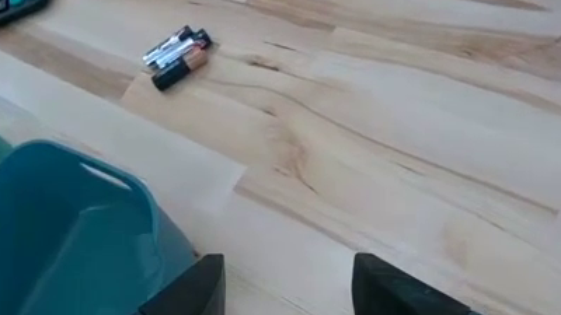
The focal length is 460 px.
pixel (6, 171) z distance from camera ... 29.3 cm.
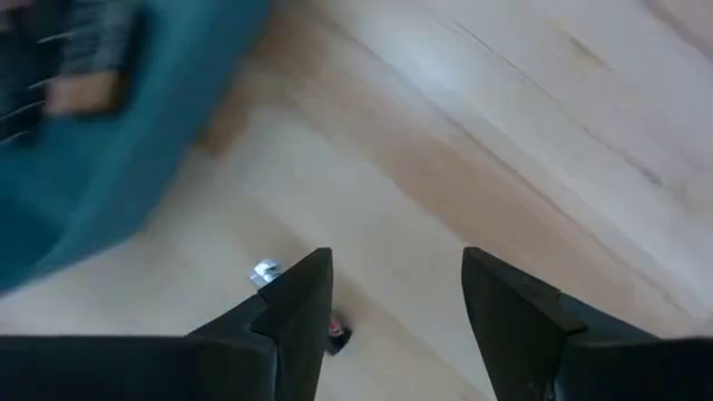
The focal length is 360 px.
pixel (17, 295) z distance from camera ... 18.4 cm.
